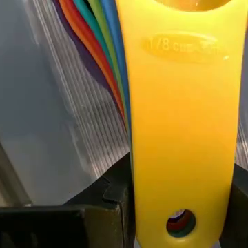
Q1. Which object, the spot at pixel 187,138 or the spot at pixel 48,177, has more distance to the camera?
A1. spot at pixel 48,177

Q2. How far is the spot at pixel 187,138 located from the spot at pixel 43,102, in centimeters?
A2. 15.3

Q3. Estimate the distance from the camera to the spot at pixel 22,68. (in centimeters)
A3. 19.0

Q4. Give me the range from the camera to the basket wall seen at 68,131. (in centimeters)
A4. 19.2

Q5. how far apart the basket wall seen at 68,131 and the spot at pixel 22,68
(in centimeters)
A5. 6.0

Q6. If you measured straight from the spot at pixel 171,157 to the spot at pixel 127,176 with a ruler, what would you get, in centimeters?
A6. 1.9

